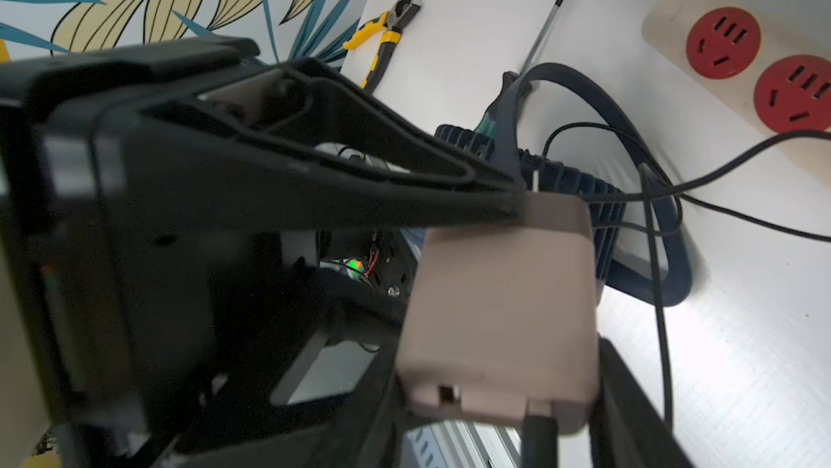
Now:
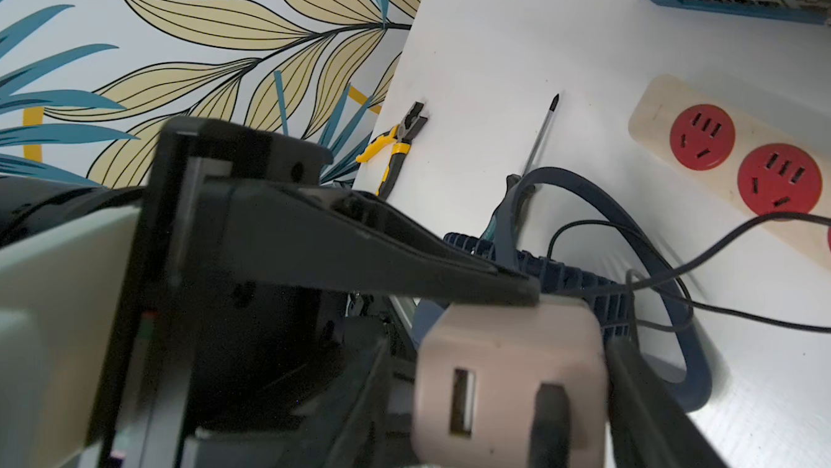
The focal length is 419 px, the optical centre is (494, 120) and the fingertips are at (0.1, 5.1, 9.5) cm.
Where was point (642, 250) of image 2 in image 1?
[640, 158]
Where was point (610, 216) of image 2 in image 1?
[611, 120]
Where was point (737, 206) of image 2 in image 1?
[749, 118]
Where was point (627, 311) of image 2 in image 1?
[617, 216]
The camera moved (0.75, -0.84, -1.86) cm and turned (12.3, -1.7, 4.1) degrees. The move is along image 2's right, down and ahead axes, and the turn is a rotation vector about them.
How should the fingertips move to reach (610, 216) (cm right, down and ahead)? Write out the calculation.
Match in image 1: (611, 120)
Lens distortion: small
Without the rotation = (611, 120) rotated by (-12.3, 1.7, -4.1) degrees = (630, 202)
Shift in x = 630 - 610 = 20 px
Pixels from centre = 630 - 494 = 136 px
Depth = (focal length · move right - pixels from centre · move ahead) / shift = (419 · 0.75 - 136 · (-1.86)) / 20 = (314.25 - (-252.96)) / 20 = 567.21 / 20 = 28.4 cm
Right of the camera ≈ 7.9 cm
Down from the camera ≈ 6.1 cm
From the fingertips = (right, down, depth) - fingertips = (7.9, 6.1, 28.4) - (0.1, 5.1, 9.5) = (7.8, 1.0, 18.9) cm
Between the fingers? no
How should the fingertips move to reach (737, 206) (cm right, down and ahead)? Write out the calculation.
Match in image 1: (749, 118)
Lens distortion: small
Without the rotation = (749, 118) rotated by (-12.3, 1.7, -4.1) degrees = (774, 190)
Shift in x = 774 - 737 = 37 px
Pixels from centre = 774 - 494 = 280 px
Depth = (focal length · move right - pixels from centre · move ahead) / shift = (419 · 0.75 - 280 · (-1.86)) / 37 = (314.25 - (-520.8)) / 37 = 835.05 / 37 = 22.6 cm
Right of the camera ≈ 13.2 cm
Down from the camera ≈ 4.3 cm
From the fingertips = (right, down, depth) - fingertips = (13.2, 4.3, 22.6) - (0.1, 5.1, 9.5) = (13.1, -0.8, 13.1) cm
Between the fingers? no
